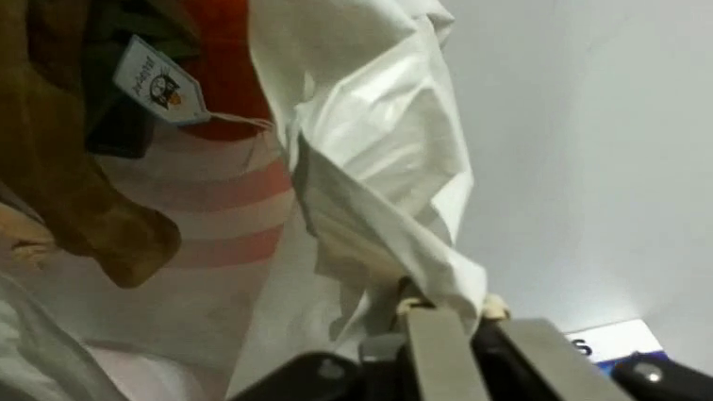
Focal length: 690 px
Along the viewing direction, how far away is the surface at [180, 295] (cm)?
Maybe 49.3 centimetres.

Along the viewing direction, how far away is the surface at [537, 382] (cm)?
Maybe 12.1 centimetres.

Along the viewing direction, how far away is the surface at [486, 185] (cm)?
Maybe 50.4 centimetres.

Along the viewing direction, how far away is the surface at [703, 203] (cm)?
Maybe 54.1 centimetres.

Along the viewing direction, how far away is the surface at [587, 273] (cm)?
Maybe 57.0 centimetres.

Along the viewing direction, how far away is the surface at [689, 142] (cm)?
Maybe 50.4 centimetres.

